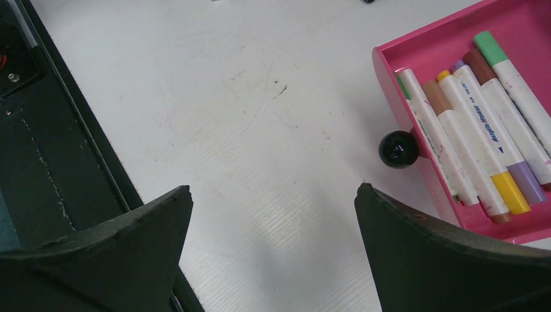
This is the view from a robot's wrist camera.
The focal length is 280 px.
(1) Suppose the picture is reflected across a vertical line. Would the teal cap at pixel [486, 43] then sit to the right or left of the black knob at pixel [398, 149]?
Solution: Left
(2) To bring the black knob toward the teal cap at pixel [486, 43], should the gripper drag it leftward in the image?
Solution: No
